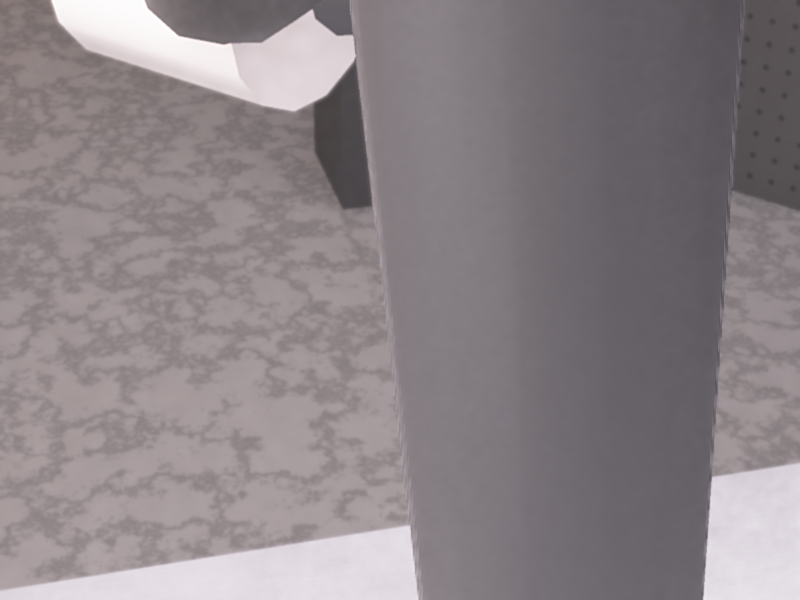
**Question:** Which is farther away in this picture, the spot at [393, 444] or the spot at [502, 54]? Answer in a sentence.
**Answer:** Ranking the spot at [393, 444] and the spot at [502, 54] by depth, the farther comes out as the spot at [393, 444].

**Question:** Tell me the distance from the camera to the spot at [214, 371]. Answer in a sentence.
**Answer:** The camera sees the spot at [214, 371] at a depth of 7.6 ft.

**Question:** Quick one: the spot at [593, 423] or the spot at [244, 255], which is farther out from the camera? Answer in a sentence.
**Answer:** As for the spot at [244, 255] and the spot at [593, 423], the farther away is the spot at [244, 255].

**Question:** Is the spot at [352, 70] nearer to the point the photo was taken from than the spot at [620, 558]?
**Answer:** No.

